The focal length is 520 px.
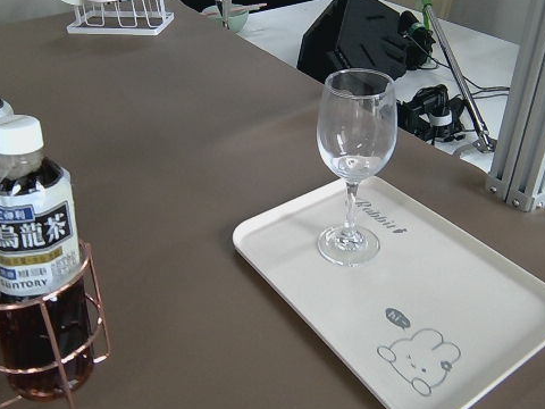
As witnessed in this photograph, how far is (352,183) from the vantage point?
537 mm

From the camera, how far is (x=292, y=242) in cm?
60.4

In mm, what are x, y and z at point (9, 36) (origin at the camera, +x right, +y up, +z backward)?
(-627, 399, -1239)

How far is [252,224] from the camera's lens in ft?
2.044

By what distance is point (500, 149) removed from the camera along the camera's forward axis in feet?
2.062

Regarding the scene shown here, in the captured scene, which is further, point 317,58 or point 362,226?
point 317,58

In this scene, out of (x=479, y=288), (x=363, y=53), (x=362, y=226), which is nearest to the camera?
(x=479, y=288)

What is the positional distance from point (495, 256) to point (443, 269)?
2.35 inches

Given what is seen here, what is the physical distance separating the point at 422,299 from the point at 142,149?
0.471 meters

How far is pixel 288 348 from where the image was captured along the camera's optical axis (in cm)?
48.7

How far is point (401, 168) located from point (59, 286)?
493 mm

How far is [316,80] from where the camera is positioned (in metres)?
1.006

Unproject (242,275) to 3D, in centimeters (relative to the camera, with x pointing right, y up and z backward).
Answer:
(-3.2, -7.6, -56.6)

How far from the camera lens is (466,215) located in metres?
0.631

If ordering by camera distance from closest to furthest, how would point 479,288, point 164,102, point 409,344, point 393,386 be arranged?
1. point 393,386
2. point 409,344
3. point 479,288
4. point 164,102

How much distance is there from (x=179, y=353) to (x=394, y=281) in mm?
229

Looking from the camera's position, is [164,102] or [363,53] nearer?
[164,102]

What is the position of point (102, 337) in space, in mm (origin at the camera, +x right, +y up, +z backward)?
(-162, -127, -503)

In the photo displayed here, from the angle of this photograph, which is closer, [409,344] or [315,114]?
[409,344]

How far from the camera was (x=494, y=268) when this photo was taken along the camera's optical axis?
0.558 metres

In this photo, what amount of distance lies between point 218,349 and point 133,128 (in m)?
0.470

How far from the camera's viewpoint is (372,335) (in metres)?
0.494

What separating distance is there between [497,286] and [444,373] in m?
0.129
